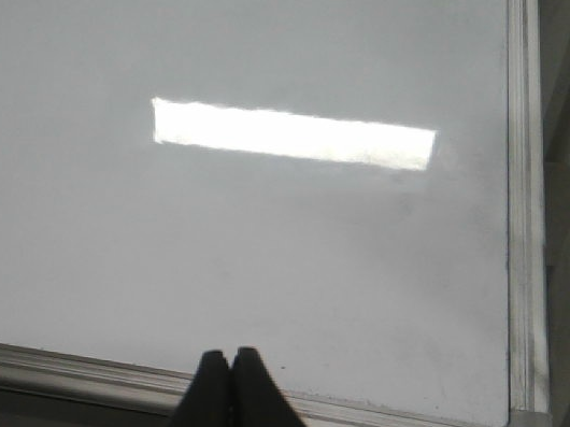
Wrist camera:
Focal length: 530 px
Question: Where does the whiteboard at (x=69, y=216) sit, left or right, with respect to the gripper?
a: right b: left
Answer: b

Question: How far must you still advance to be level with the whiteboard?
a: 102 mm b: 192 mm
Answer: b

